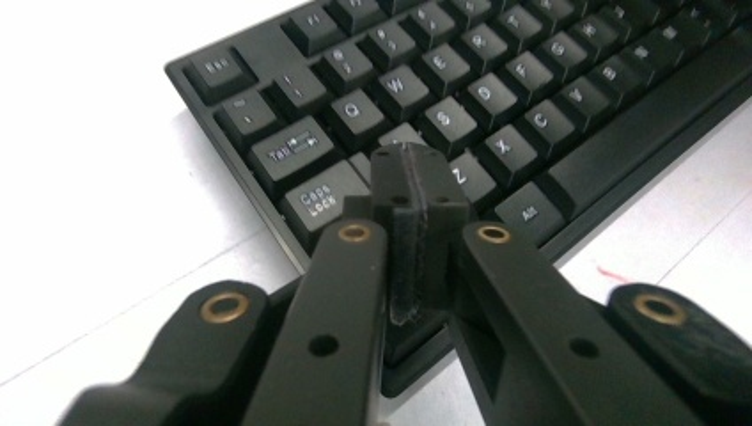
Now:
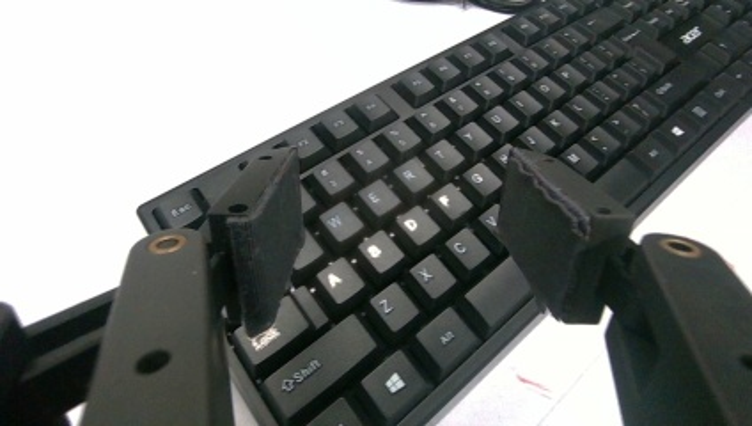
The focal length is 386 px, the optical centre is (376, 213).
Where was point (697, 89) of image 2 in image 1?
out of view
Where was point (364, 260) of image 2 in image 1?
[431, 128]
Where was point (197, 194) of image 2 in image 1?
[235, 53]
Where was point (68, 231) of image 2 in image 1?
[86, 99]
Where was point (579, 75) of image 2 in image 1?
out of view
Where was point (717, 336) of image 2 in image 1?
on the gripper
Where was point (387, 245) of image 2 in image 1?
[457, 114]
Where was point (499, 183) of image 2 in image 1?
[582, 55]
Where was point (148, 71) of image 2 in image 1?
out of view
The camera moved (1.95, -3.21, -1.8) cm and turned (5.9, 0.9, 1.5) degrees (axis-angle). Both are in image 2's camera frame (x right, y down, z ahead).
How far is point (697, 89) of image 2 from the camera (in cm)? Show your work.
In image 1: out of view, so can't triangulate
Depth by eye ≈ 21.3 cm
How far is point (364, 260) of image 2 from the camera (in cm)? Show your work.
In image 1: (431, 128)
Lens distortion: small
Corrected for the turn = (431, 128) rotated by (-5.9, -0.9, -1.5) degrees = (422, 168)
Parallax in y = 168 - 260 = -92 px
Pixels from centre = 168 - 213 = -45 px
Depth = (focal length · move down - pixels from centre · move ahead) / parallax = (386 · (-3.21) - (-45) · (-1.8)) / (-92) = (-1239.06 - 81) / (-92) = -1320.06 / (-92) = 14.3 cm
